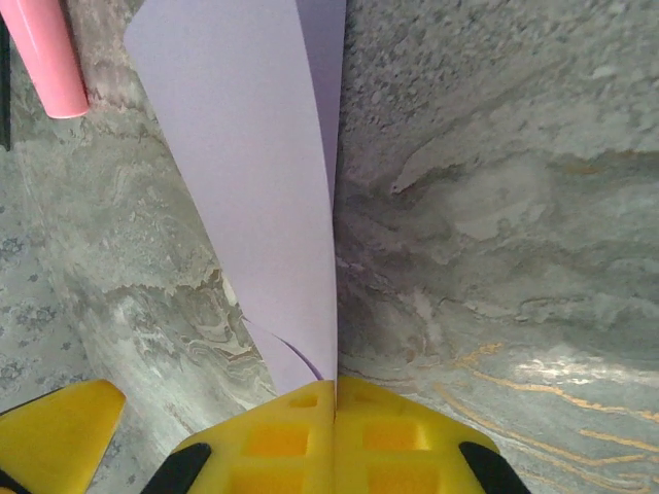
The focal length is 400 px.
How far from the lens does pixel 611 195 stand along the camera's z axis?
7.3 cm

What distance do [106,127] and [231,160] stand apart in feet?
0.411

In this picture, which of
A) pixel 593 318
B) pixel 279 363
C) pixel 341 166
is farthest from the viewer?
pixel 279 363

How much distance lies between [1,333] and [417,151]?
688 millimetres

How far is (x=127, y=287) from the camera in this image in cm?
31.2

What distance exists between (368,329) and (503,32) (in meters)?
0.091

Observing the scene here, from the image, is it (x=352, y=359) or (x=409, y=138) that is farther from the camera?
(x=352, y=359)

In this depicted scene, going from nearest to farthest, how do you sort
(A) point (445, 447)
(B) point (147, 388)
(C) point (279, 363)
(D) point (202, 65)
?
(A) point (445, 447) < (D) point (202, 65) < (C) point (279, 363) < (B) point (147, 388)

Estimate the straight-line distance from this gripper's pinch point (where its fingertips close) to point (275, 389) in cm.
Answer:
11.2

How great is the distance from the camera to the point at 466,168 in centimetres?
9.1

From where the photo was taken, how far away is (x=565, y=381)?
9.2cm

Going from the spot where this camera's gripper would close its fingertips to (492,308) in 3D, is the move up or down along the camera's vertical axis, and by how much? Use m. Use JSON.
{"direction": "up", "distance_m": 0.020}

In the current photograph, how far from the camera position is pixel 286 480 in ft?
0.191

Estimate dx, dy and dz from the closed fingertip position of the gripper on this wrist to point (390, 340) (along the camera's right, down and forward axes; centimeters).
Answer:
(1.8, -0.6, 3.4)

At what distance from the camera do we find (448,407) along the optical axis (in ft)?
0.394

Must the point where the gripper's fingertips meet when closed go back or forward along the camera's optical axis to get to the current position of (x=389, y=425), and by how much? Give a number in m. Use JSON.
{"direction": "back", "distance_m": 0.022}

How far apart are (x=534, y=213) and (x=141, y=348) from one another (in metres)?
0.349

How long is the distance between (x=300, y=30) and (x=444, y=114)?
46mm

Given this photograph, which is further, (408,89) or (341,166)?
(341,166)

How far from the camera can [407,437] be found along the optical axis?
71 millimetres

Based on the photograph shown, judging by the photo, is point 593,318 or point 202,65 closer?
point 593,318

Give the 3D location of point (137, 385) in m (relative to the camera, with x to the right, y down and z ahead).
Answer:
(-0.200, 0.143, 0.414)

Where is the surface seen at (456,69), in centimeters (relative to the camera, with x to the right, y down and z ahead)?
(2.7, -3.8, 8.5)

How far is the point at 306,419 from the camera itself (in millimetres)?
72

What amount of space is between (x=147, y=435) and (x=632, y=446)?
509 millimetres

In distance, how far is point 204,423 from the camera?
0.296 m

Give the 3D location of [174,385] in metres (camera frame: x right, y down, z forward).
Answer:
(-0.123, 0.109, 0.316)
